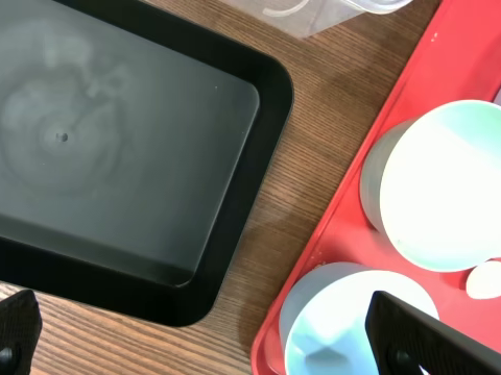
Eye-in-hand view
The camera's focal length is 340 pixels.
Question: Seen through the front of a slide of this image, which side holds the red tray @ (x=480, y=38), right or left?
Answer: right

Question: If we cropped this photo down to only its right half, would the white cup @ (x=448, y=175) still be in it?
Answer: yes

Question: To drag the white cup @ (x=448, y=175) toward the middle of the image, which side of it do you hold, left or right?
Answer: left

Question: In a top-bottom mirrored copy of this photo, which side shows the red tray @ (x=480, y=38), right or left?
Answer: right

